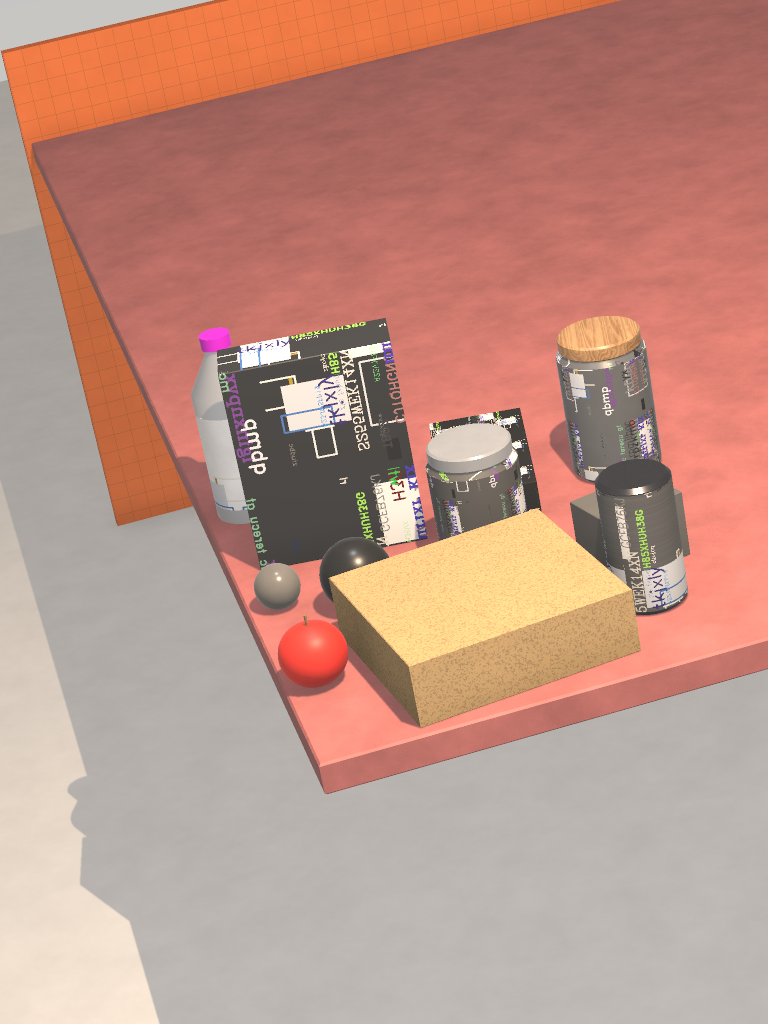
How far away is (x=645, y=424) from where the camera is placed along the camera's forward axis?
2500 millimetres

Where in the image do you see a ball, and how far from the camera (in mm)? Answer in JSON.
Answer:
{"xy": [277, 586], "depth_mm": 2380}

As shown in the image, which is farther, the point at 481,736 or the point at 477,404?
the point at 477,404

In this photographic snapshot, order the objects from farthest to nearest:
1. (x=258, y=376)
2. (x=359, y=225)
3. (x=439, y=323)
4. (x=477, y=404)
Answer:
(x=359, y=225), (x=439, y=323), (x=477, y=404), (x=258, y=376)

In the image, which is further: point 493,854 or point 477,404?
point 493,854

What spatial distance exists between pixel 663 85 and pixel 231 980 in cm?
139.0

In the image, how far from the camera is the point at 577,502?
2352 mm

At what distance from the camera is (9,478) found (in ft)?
14.490

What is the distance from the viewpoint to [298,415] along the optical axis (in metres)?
2.420

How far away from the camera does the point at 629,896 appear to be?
3017 millimetres

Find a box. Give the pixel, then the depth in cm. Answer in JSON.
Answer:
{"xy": [484, 616], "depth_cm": 219.8}

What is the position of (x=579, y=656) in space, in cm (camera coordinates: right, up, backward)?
(16.3, -12.1, -220.1)

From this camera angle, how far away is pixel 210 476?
258.5 centimetres

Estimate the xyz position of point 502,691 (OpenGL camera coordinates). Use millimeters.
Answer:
(98, -149, -2186)

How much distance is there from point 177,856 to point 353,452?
38.58 inches

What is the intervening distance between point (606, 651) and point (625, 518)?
11.5cm

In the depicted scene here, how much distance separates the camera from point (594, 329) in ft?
8.194

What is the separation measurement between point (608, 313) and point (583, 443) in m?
0.433

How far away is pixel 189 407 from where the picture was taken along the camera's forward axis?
287.7 cm
